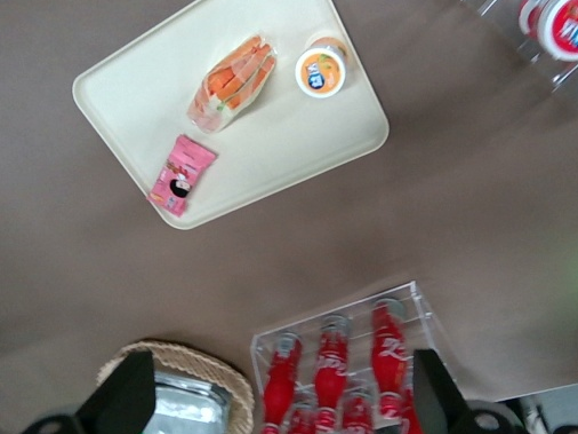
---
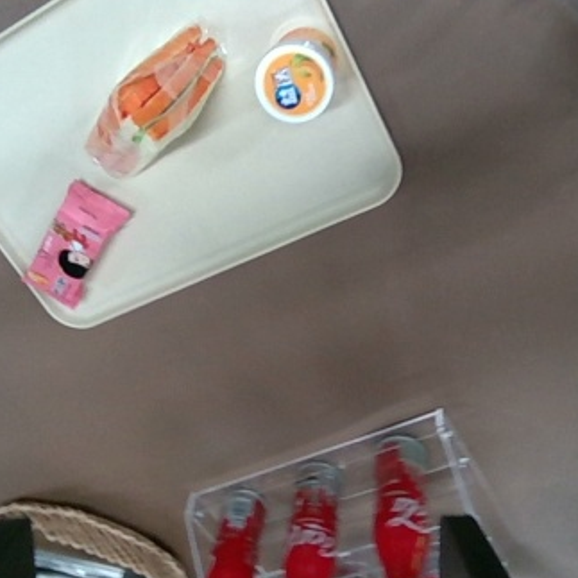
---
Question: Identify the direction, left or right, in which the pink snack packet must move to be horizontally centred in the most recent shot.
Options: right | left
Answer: right

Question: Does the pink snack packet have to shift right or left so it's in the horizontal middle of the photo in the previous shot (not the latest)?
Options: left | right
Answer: right

